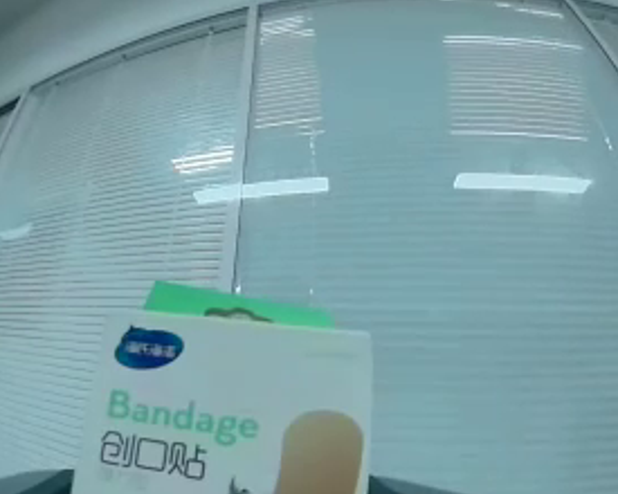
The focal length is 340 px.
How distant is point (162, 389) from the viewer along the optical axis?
6.7 cm

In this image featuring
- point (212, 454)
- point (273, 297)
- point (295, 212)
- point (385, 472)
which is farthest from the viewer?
point (295, 212)

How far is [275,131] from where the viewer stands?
82.0 centimetres

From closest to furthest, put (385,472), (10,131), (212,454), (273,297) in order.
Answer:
1. (212,454)
2. (385,472)
3. (273,297)
4. (10,131)

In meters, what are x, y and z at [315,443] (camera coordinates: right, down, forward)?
(0.003, 0.043, 0.069)

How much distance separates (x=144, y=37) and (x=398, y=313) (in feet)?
4.214

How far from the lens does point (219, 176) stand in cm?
78.3

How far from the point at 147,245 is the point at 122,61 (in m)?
0.881

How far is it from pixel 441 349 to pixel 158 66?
3.857ft

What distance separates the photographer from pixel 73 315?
665mm

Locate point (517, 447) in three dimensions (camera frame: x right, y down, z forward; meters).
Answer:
(0.364, 0.306, 0.486)

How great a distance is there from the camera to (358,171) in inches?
29.14

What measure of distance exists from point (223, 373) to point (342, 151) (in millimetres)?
741

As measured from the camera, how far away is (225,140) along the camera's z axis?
832 millimetres

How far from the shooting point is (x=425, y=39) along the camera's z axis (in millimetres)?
916

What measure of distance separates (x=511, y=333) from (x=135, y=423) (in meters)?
0.649

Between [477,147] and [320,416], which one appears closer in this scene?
[320,416]

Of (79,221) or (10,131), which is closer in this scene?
(79,221)

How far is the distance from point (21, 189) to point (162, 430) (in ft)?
4.228

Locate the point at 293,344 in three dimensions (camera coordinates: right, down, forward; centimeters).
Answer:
(-0.3, 2.3, 8.0)

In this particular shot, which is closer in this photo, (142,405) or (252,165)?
(142,405)

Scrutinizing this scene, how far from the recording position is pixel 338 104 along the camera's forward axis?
833 mm

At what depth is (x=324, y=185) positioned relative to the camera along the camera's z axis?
734 millimetres
